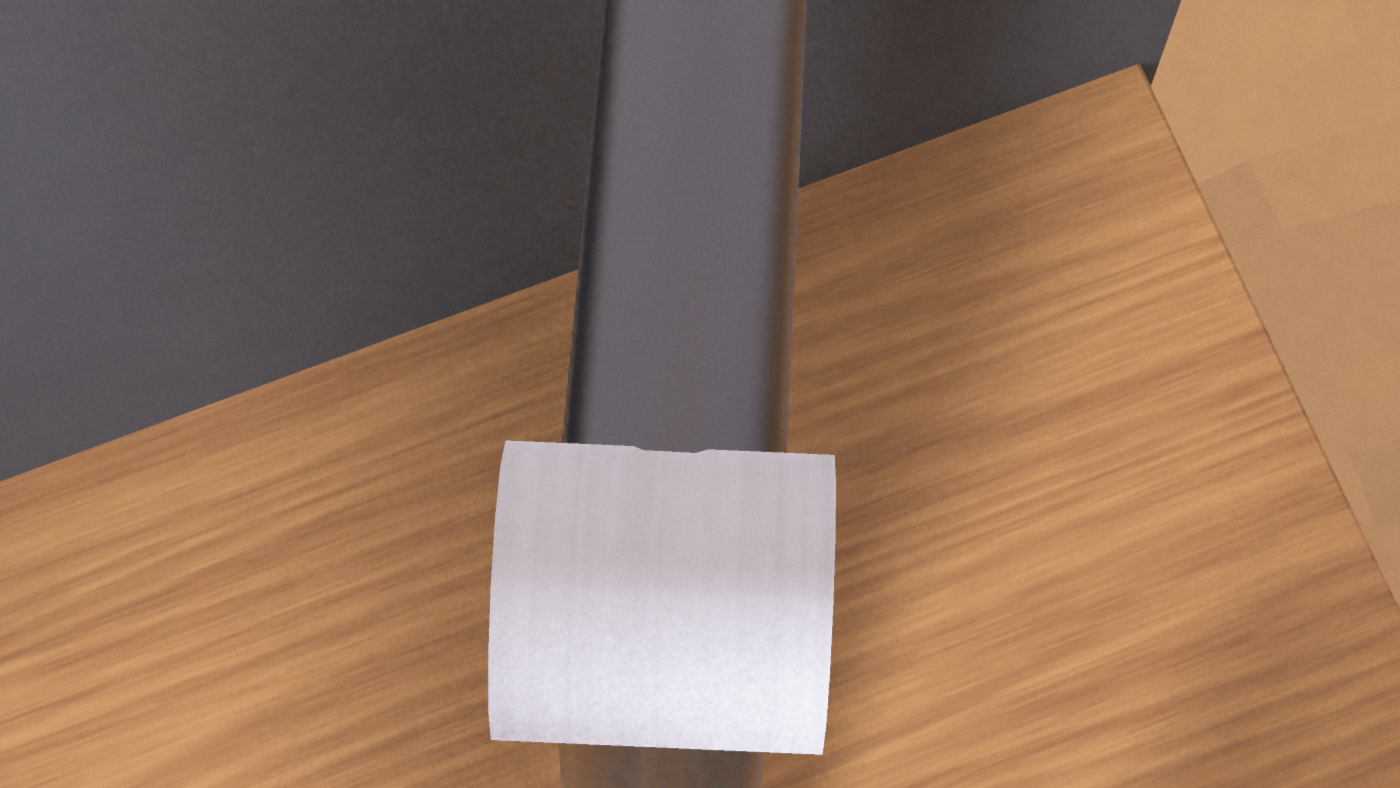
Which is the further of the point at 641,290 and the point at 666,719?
the point at 641,290

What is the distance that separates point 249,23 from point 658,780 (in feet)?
1.480

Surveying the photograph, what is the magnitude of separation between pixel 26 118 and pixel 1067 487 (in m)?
0.499

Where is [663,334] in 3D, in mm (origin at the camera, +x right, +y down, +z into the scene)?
(-7, -12, 673)

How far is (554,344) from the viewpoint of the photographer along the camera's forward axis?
54.81 inches

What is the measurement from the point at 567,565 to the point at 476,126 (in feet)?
1.985

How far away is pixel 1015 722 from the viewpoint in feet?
4.407

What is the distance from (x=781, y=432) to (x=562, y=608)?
73mm

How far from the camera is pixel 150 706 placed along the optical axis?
1.341 meters

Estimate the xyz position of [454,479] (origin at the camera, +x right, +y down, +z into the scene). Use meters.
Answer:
(-0.103, 0.036, 1.373)

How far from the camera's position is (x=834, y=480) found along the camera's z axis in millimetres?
644

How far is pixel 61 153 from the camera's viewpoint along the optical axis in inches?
43.52

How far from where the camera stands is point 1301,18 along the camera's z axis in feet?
7.798

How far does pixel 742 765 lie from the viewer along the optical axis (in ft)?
2.321

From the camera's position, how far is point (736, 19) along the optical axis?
2.393 ft

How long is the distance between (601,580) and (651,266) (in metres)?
0.083

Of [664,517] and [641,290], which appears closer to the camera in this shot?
[664,517]

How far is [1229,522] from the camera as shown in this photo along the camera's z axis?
53.97 inches

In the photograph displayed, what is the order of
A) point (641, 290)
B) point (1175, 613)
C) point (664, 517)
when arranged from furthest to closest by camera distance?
point (1175, 613) → point (641, 290) → point (664, 517)

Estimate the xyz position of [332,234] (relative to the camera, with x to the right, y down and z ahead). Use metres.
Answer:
(-0.142, -0.062, 1.262)

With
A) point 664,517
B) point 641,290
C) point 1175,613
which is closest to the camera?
point 664,517

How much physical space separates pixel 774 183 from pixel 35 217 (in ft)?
1.642

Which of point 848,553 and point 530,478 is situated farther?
point 848,553
